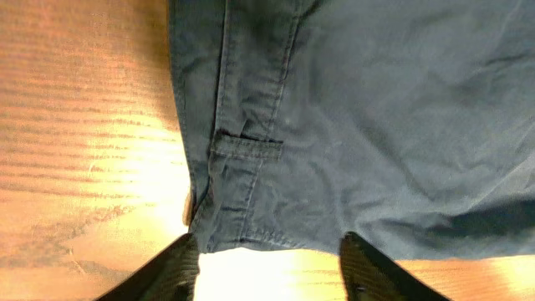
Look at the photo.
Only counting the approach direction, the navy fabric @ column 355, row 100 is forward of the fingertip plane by 0.106m.
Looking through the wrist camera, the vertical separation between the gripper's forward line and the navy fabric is 0.023m up.
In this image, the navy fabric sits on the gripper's right.
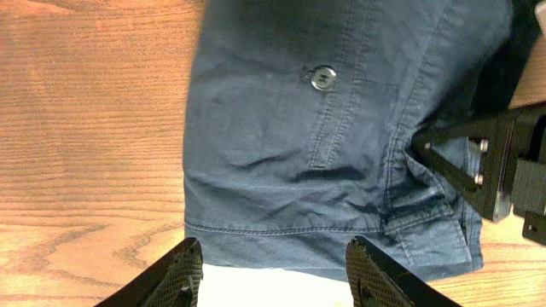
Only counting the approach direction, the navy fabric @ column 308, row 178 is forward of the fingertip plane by 0.136m.
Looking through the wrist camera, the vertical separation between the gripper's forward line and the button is 0.029m up.
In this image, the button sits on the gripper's right.
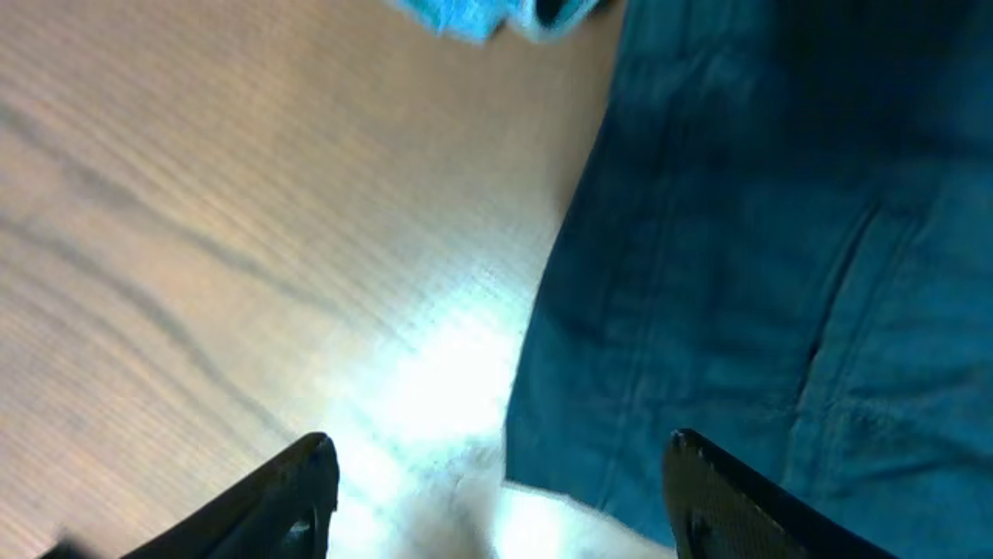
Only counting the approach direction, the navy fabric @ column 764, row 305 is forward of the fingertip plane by 0.093m.
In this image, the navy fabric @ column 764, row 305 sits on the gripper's right.
